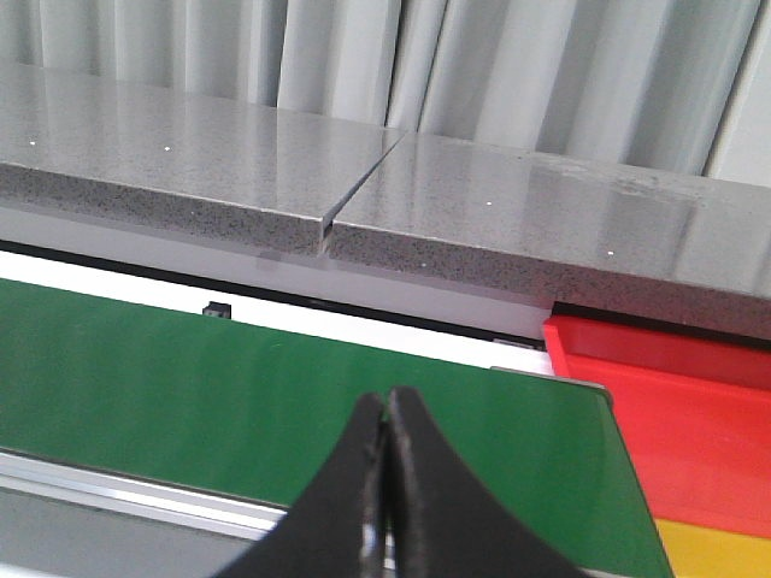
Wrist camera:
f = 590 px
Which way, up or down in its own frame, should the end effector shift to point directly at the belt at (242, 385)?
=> down
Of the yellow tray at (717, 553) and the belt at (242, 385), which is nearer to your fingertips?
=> belt
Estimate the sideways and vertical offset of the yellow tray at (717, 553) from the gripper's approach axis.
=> right by 184 mm; down by 193 mm
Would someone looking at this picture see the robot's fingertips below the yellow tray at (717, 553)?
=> no
